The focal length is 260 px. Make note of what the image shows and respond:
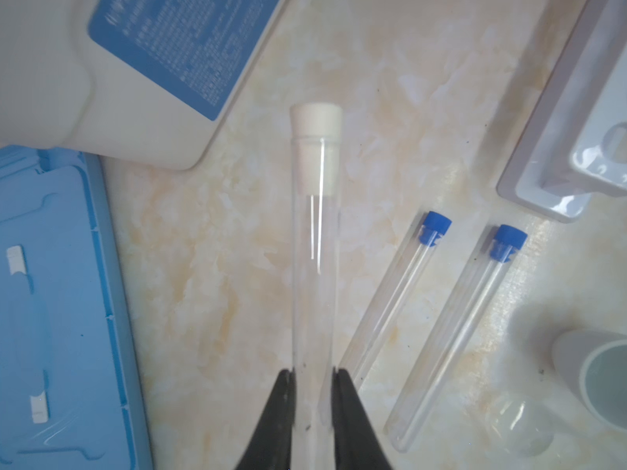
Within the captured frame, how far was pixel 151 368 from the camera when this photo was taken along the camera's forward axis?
0.777 feet

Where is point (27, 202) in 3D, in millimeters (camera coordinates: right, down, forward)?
(-284, -30, 258)

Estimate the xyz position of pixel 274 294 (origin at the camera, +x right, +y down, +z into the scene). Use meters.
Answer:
(-0.031, 0.045, 0.211)

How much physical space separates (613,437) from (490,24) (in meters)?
0.258

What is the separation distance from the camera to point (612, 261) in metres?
0.164

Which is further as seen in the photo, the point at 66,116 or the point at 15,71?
the point at 66,116

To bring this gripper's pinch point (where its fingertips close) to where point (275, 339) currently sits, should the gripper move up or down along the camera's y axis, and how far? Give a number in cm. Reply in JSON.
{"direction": "down", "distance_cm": 2.8}

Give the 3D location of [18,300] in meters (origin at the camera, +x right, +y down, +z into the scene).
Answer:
(-0.298, 0.062, 0.262)

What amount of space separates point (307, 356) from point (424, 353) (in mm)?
137

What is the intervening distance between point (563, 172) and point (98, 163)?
1.132 feet

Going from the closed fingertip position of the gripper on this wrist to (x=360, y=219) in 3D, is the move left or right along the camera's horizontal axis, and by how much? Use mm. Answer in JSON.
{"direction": "right", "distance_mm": 36}

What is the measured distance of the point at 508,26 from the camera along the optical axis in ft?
0.569

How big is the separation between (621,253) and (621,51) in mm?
109

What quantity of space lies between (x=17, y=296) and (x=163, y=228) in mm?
181

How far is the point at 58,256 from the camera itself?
250 millimetres

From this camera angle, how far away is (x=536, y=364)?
17.3 cm

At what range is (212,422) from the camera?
0.736 ft

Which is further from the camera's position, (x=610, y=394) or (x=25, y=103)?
(x=610, y=394)

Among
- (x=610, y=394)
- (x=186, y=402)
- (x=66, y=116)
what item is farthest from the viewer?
(x=186, y=402)

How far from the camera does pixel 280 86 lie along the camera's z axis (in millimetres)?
207

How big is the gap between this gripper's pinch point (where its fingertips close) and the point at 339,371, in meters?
0.013

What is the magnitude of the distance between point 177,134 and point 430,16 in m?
0.191

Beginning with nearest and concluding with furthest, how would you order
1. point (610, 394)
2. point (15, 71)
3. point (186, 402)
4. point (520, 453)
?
point (15, 71), point (610, 394), point (520, 453), point (186, 402)

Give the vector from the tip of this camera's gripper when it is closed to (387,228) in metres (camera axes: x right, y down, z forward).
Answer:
(0.055, -0.055, 0.097)

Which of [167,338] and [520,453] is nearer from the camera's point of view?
[520,453]

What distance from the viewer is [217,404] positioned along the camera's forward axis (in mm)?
223

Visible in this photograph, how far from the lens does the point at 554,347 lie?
0.166 meters
